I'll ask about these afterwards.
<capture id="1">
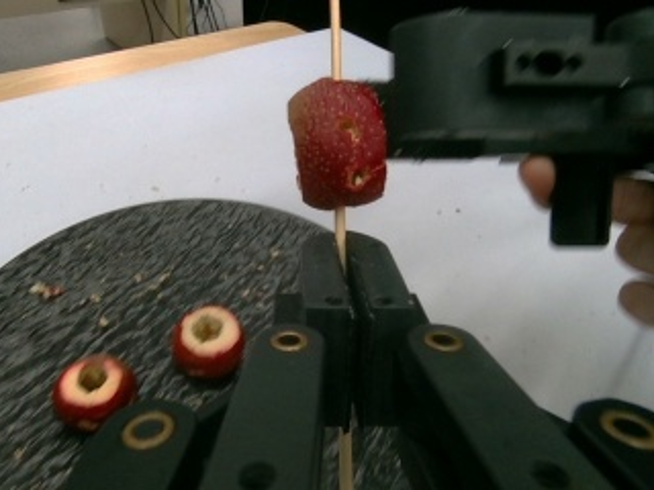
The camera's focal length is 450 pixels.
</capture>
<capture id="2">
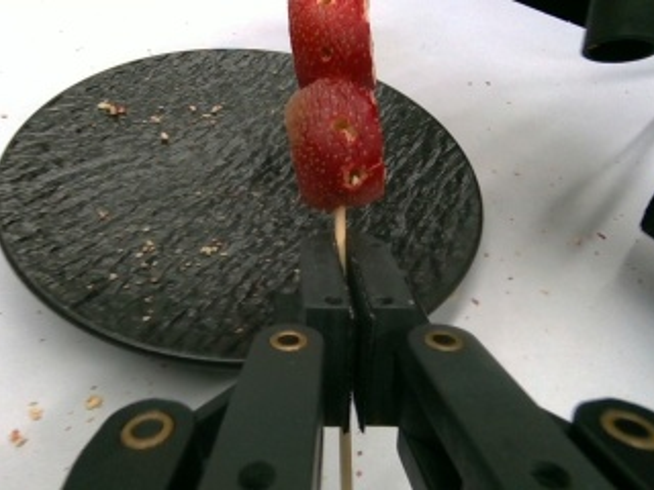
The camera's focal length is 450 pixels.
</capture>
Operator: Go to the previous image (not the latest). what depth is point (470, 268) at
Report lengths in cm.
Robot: 28.1 cm
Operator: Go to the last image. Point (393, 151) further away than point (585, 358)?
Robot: Yes
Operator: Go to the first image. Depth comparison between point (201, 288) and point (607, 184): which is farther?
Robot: Point (201, 288)
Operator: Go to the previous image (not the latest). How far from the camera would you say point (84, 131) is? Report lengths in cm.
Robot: 31.8 cm
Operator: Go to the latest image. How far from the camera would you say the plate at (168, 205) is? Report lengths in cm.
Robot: 18.8 cm
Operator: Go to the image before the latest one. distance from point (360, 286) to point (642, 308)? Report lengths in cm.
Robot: 11.3 cm
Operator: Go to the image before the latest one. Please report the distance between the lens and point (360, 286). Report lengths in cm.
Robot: 7.9 cm
